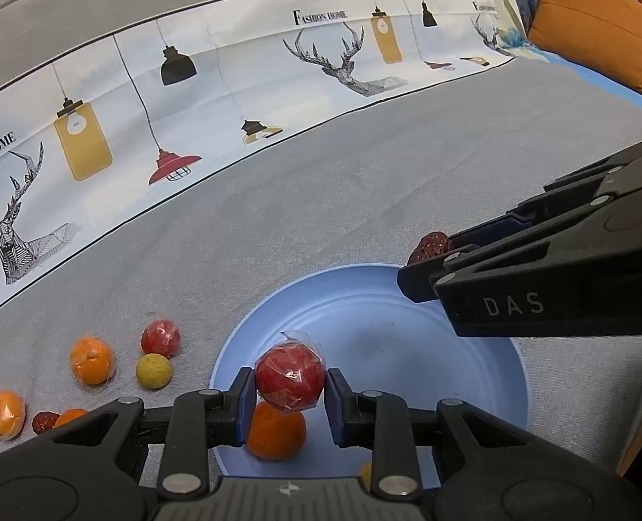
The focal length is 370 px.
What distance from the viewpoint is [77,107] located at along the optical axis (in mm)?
399

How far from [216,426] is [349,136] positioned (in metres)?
0.452

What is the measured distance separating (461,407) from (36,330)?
0.372m

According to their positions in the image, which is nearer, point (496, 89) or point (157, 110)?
point (157, 110)

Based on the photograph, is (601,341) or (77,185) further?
(77,185)

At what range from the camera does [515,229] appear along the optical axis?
15.4 cm

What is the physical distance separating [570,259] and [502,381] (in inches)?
6.94

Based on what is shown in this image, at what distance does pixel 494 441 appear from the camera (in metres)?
0.075

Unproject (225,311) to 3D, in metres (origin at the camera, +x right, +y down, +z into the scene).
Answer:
(-0.077, 0.041, 0.287)

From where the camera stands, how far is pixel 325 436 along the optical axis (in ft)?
0.672

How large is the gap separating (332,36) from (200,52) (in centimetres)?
26.2

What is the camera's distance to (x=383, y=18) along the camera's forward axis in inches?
25.73

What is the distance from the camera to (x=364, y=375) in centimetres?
23.4

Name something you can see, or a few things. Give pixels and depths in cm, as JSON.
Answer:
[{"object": "wrapped red fruit", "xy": [289, 377], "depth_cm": 13.7}, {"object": "orange", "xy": [276, 434], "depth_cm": 18.7}, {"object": "blue plate", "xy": [402, 313], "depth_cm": 26.4}]

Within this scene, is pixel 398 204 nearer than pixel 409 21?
Yes

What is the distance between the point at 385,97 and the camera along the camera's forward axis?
586 millimetres

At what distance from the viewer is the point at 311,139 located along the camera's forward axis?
0.486m

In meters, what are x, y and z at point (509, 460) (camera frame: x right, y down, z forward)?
(0.041, 0.041, 0.061)
